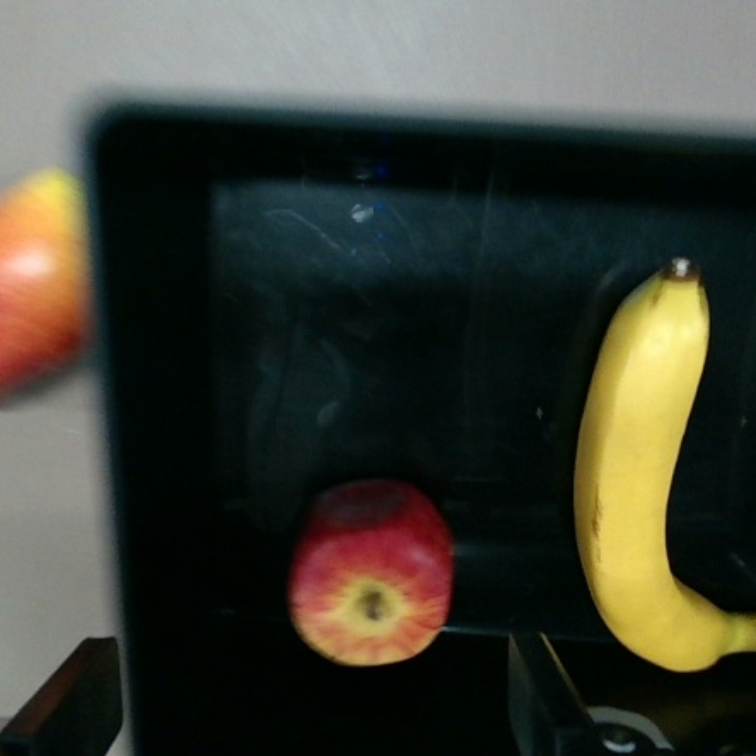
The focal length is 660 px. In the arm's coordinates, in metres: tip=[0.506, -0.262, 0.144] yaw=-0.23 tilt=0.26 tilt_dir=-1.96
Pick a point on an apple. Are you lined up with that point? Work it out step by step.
Apple: pixel (372, 564)
Where the gripper would land: (350, 428)
Error right in the image ≈ 0.012 m
Error up in the image ≈ -0.030 m
Image right, in the arm's axes = (cos(yaw), sin(yaw)) = (cos(-0.23), sin(-0.23)) = (0.974, -0.228)
Image up, in the arm's axes = (-sin(yaw), cos(yaw)) = (0.228, 0.974)
Move = error right · image right + error up · image up = 0.012 · (0.974, -0.228) + (-0.030) · (0.228, 0.974) = (0.005, -0.032) m
New position = tip + move = (0.506, -0.262) + (0.005, -0.032) = (0.511, -0.294) m
Distance to move = √(0.005² + (-0.032)²) = 0.032 m
Lined up (within 0.02 m)? 0.032 ≥ 0.02, so no
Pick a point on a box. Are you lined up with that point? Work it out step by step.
Box: pixel (345, 297)
Where the gripper would land: (350, 428)
Error right in the image ≈ -0.001 m
Error up in the image ≈ 0.059 m
Image right, in the arm's axes = (cos(yaw), sin(yaw)) = (cos(-0.23), sin(-0.23)) = (0.974, -0.228)
Image up, in the arm's axes = (-sin(yaw), cos(yaw)) = (0.228, 0.974)
Move = error right · image right + error up · image up = -0.001 · (0.974, -0.228) + 0.059 · (0.228, 0.974) = (0.012, 0.058) m
New position = tip + move = (0.506, -0.262) + (0.012, 0.058) = (0.518, -0.204) m
Distance to move = √(0.012² + 0.058²) = 0.059 m
Lined up (within 0.02 m)? 0.059 ≥ 0.02, so no
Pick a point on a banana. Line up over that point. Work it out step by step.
Banana: pixel (645, 383)
Where the gripper would land: (350, 428)
Error right in the image ≈ 0.117 m
Error up in the image ≈ 0.031 m
Image right, in the arm's axes = (cos(yaw), sin(yaw)) = (cos(-0.23), sin(-0.23)) = (0.974, -0.228)
Image up, in the arm's axes = (-sin(yaw), cos(yaw)) = (0.228, 0.974)
Move = error right · image right + error up · image up = 0.117 · (0.974, -0.228) + 0.031 · (0.228, 0.974) = (0.121, 0.004) m
New position = tip + move = (0.506, -0.262) + (0.121, 0.004) = (0.627, -0.258) m
Distance to move = √(0.121² + 0.004²) = 0.121 m
Lined up to begin with (within 0.02 m)? 0.121 ≥ 0.02, so no
